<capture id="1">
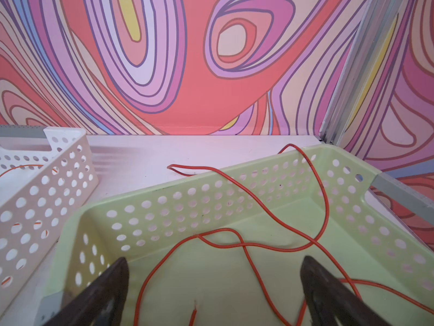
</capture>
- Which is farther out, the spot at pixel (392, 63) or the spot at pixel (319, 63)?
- the spot at pixel (319, 63)
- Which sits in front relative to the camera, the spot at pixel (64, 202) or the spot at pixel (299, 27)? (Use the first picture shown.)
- the spot at pixel (64, 202)
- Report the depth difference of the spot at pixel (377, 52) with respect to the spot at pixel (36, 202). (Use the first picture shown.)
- 0.175m
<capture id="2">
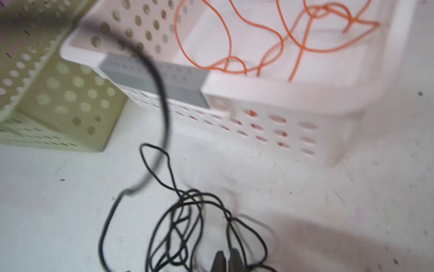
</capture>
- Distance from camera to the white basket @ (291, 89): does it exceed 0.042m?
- yes
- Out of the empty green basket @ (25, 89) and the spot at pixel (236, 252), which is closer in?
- the spot at pixel (236, 252)
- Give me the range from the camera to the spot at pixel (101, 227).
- 0.176m
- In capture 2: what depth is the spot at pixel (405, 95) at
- 0.134m
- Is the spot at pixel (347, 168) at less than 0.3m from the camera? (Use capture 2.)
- yes
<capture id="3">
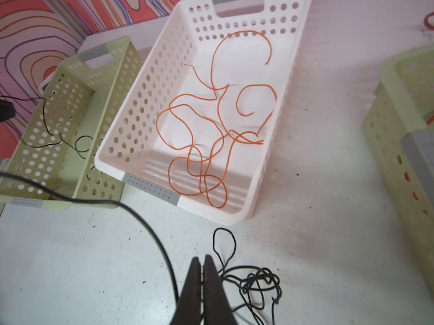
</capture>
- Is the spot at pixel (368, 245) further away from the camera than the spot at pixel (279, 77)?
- no
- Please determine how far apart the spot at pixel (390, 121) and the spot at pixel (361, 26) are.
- 0.194m
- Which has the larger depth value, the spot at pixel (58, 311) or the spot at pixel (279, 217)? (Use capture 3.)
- the spot at pixel (58, 311)
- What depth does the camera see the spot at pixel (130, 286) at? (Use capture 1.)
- 0.175m
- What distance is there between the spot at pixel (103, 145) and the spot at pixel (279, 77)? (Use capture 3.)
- 0.269m
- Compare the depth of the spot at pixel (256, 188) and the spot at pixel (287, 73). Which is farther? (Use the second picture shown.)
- the spot at pixel (287, 73)
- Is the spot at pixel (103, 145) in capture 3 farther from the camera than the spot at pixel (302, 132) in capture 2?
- yes
